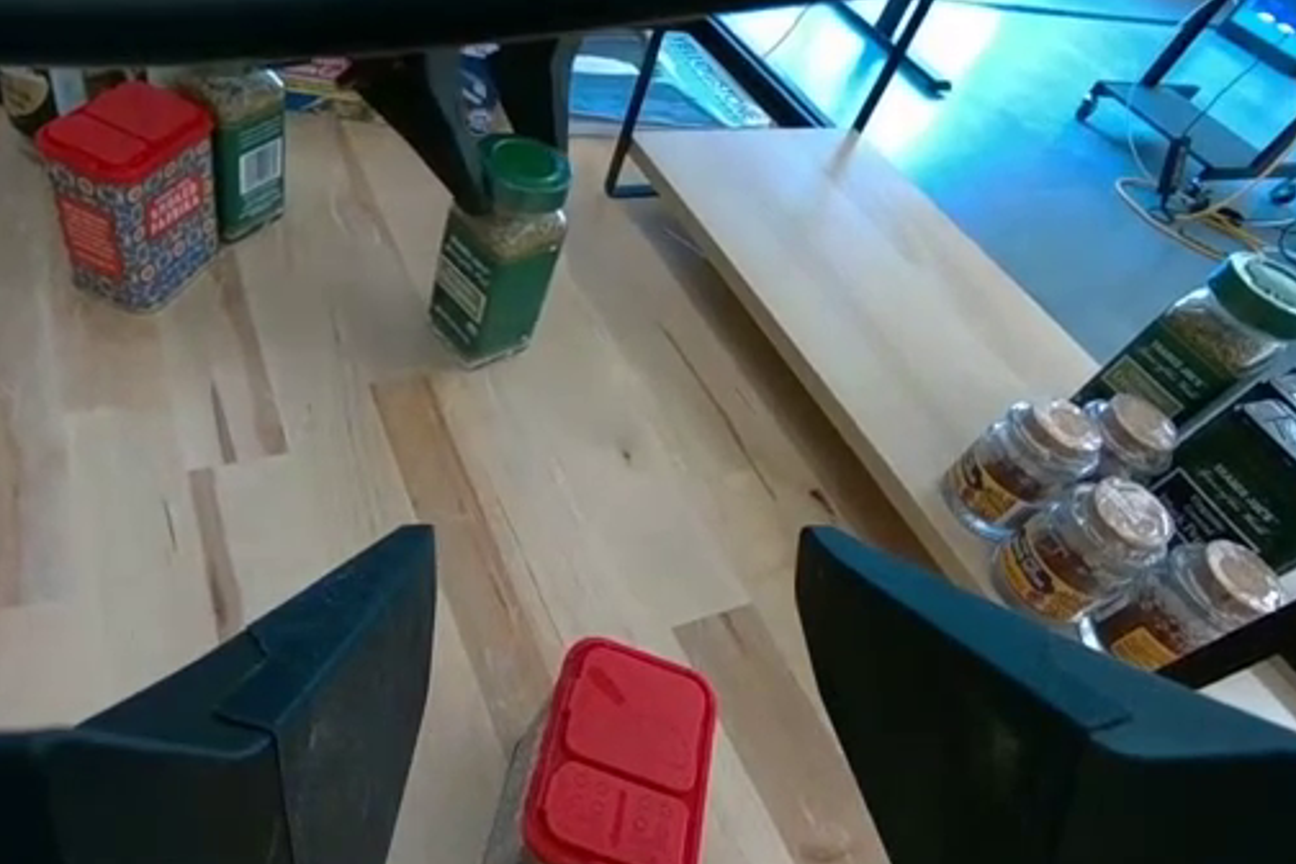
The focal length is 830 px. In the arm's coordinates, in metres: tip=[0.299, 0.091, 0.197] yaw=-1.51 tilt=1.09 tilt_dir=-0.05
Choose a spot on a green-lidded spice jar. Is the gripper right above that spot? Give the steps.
Green-lidded spice jar: at (1222, 333)
Spot straight below the gripper: below the image
Offset right in the image: about 0.310 m
Offset up in the image: about 0.208 m
Image right, in the arm's axes = (cos(yaw), sin(yaw)) = (cos(-1.51), sin(-1.51)) = (0.061, -0.998)
Image up, in the arm's axes = (-sin(yaw), cos(yaw)) = (0.998, 0.061)
Move = offset right * image right + offset up * image up = 0.310 * (0.061, -0.998) + 0.208 * (0.998, 0.061) = (0.226, -0.297) m
Target = tip + move = (0.299, 0.091) + (0.226, -0.297) = (0.525, -0.206) m
Length of the move = sqrt(0.226^2 + (-0.297)^2) = 0.373 m
Lined up (within 0.02 m)? 0.373 >= 0.02, so no
